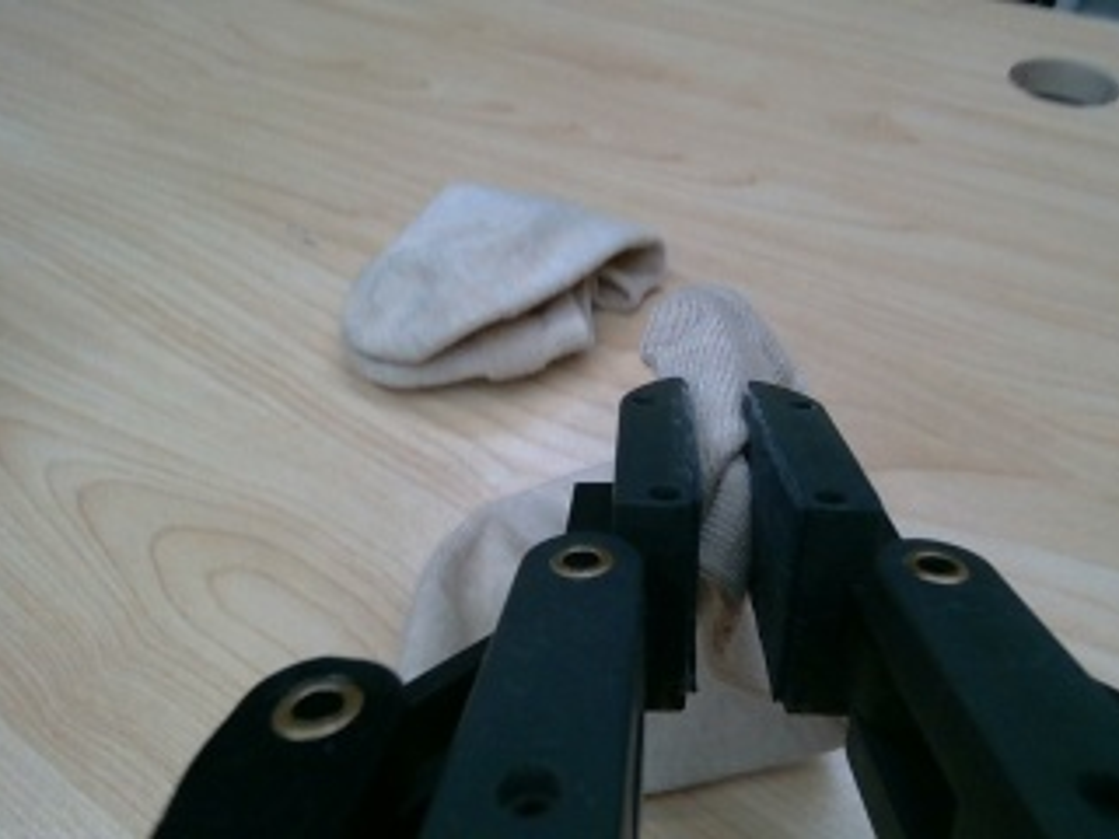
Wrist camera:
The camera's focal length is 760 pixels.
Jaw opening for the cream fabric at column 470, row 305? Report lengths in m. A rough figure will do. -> 0.09
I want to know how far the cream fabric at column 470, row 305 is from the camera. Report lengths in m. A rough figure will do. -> 0.21
